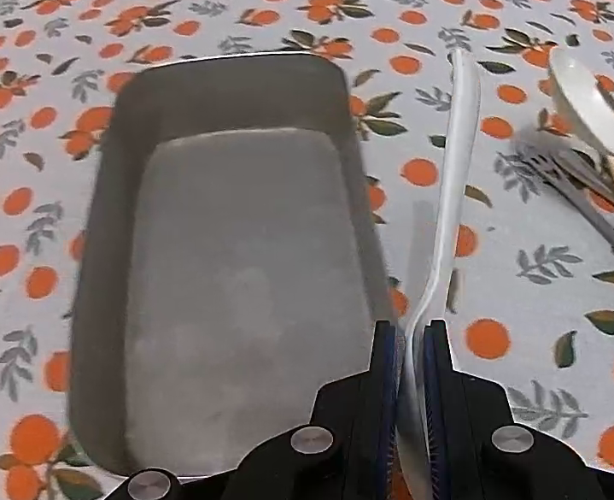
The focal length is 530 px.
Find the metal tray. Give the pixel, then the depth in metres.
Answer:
(233,241), 0.263 metres

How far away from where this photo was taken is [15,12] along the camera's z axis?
1.385 feet

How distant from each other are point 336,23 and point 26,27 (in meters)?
0.287

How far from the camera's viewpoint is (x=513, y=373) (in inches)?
8.70

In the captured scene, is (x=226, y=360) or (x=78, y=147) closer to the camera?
(x=226, y=360)

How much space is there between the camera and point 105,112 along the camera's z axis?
1.072 ft

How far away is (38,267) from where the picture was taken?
10.29 inches

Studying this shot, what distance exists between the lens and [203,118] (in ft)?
0.973

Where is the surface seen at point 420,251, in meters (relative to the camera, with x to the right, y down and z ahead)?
(0.057, 0.001, 0.260)

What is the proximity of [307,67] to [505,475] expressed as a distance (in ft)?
0.786

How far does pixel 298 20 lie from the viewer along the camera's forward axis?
38.3 cm

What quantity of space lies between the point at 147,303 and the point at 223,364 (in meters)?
0.049

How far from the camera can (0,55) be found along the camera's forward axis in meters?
0.379

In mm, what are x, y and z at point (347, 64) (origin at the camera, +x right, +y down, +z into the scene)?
(25, -127, 346)

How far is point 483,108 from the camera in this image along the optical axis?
32.0 centimetres

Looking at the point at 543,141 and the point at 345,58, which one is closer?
the point at 543,141

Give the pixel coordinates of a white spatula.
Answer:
[455, 172]

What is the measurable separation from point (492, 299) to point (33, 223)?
10.02 inches

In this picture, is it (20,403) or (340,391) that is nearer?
(340,391)
